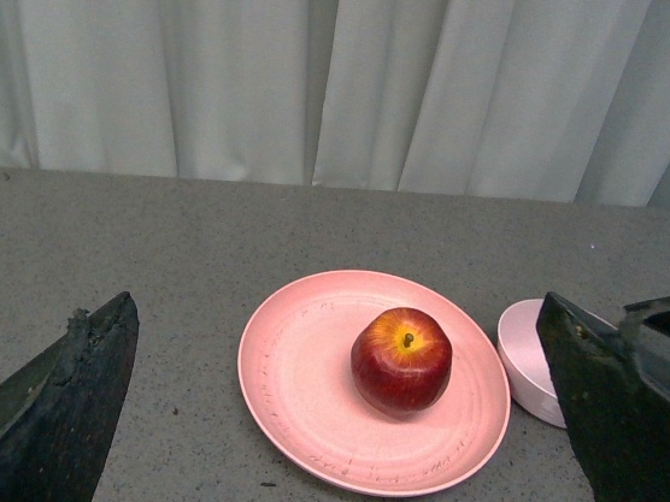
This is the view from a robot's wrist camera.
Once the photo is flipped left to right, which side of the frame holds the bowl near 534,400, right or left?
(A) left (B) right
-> (A) left
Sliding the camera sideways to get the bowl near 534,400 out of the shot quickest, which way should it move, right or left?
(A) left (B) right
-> (A) left
